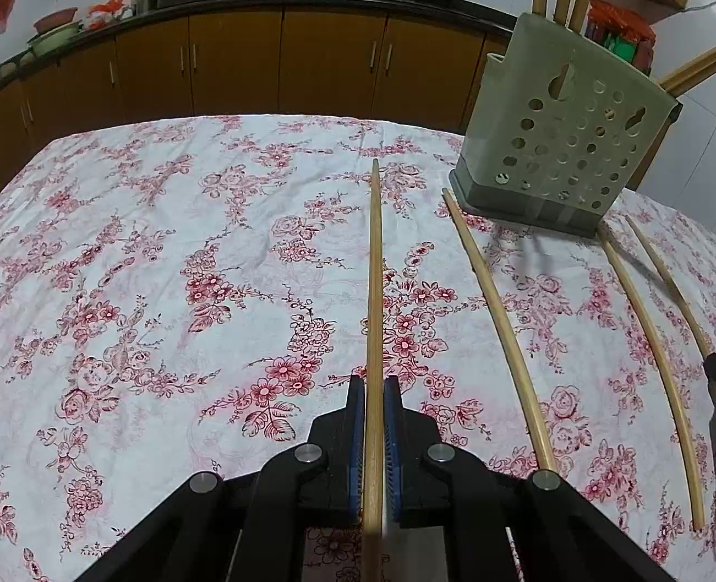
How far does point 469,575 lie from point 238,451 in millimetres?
94

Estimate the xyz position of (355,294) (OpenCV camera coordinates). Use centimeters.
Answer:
(-0.1, 0.2, 16.4)

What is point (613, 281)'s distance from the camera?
0.664ft

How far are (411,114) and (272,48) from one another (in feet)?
2.057

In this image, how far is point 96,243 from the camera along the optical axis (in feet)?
0.544

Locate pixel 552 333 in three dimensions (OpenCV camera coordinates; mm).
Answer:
(105, 23, 161)

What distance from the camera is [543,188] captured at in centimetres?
20.6

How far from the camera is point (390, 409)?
9.5 cm

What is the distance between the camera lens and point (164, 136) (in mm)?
263

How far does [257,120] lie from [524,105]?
24.0 centimetres

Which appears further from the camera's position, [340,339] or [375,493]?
[340,339]

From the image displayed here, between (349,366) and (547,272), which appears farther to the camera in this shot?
(547,272)

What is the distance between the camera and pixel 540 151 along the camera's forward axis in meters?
0.184

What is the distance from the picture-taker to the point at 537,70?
0.459 feet

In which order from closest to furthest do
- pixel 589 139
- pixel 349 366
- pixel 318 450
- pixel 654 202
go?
1. pixel 318 450
2. pixel 349 366
3. pixel 589 139
4. pixel 654 202

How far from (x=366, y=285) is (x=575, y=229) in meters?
0.189

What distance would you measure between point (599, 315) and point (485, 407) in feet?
0.369

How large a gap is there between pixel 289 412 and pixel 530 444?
0.331ft

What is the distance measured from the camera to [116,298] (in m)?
0.143

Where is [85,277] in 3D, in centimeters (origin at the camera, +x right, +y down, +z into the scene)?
(-15.7, -0.9, 14.8)

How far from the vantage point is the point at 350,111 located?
1247mm

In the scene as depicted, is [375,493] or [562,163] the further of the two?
[562,163]

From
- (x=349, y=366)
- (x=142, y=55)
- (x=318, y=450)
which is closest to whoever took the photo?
(x=318, y=450)
